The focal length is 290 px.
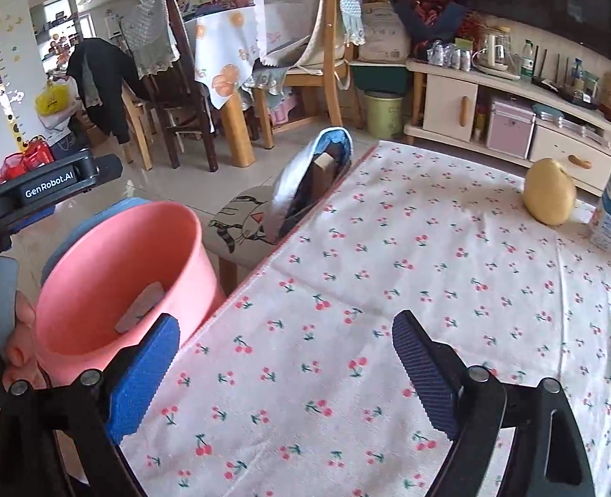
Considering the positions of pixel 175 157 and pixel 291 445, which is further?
pixel 175 157

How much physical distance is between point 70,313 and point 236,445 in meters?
0.250

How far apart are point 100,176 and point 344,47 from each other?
1.462 m

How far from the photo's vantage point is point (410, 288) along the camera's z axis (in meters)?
0.247

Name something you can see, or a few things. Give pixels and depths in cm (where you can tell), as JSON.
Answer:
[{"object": "yellow pear-like fruit", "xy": [550, 192]}, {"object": "cherry-print tablecloth", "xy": [381, 303], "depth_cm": 24.0}]

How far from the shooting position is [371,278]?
0.854ft

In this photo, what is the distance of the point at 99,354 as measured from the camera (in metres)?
0.156

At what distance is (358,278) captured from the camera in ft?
0.862

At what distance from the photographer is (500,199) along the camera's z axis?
0.320m

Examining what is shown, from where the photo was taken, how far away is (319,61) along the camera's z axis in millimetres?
1095

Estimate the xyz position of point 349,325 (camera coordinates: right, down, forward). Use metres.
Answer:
(0.036, 0.062, 0.229)

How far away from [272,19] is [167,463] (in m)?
1.460

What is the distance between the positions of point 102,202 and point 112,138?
57.30 inches

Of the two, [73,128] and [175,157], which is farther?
[73,128]

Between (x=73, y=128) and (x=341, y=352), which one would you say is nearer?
(x=341, y=352)

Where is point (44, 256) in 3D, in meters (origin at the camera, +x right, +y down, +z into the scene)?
(-1.503, 0.066, 1.165)

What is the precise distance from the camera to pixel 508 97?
3.132 feet

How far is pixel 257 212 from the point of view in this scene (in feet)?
2.202
